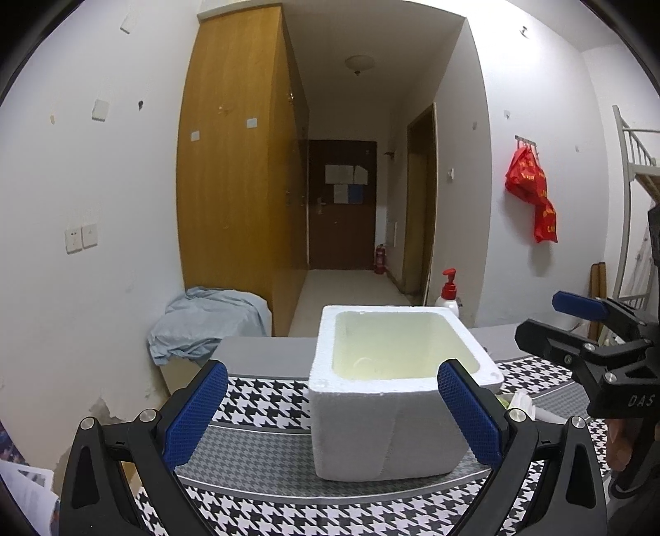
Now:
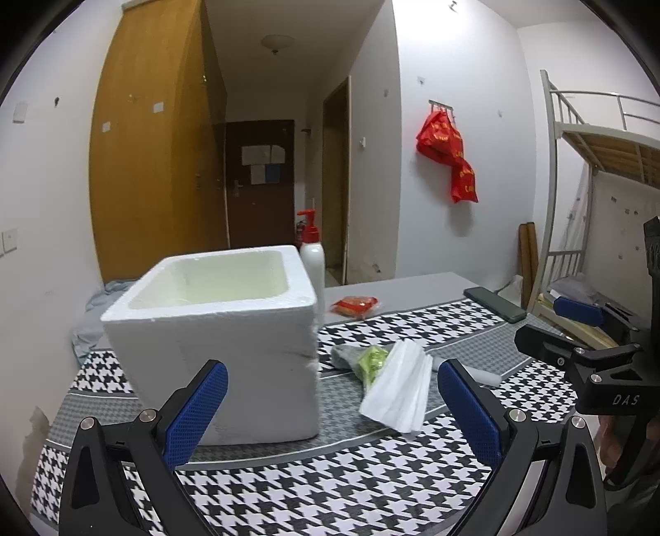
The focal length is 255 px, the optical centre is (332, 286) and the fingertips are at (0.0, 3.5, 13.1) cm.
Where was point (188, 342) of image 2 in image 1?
[406, 415]
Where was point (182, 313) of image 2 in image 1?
[411, 389]
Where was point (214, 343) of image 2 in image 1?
[428, 415]
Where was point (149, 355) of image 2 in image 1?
[359, 420]
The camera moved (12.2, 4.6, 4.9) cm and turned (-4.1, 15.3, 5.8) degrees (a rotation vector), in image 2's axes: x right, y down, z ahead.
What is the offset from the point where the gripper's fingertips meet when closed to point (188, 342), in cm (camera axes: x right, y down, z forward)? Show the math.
In image 1: (406, 415)
Lens distortion: too large to triangulate
Depth: about 15.8 cm
Right of the camera: about -10.3 cm
Down from the camera: about 4.0 cm
From the fingertips = (right, down, depth) - fingertips = (-10.3, 4.0, 15.8) - (0.0, 3.5, 13.1) = (-10.3, 0.5, 2.7) cm
Between the fingers? no
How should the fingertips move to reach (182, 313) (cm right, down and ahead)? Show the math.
In image 1: (411, 389)
Lens distortion: too large to triangulate
Depth: about 15.1 cm
Right of the camera: about -10.2 cm
Down from the camera: about 1.9 cm
From the fingertips = (right, down, depth) - fingertips = (-10.2, 1.9, 15.1) - (0.0, 3.5, 13.1) = (-10.2, -1.6, 2.0) cm
Between the fingers? no
